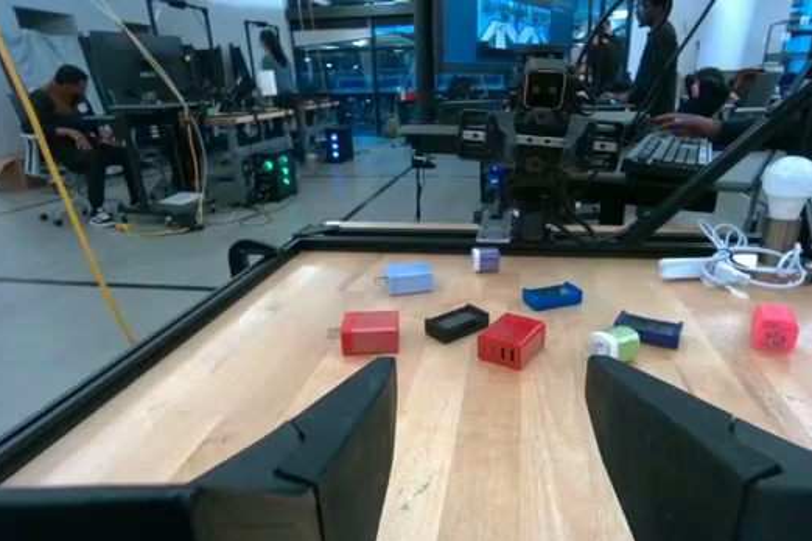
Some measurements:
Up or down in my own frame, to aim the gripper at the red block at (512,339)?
down
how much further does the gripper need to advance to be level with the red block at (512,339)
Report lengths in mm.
roughly 320 millimetres
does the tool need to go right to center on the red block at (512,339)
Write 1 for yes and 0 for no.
1
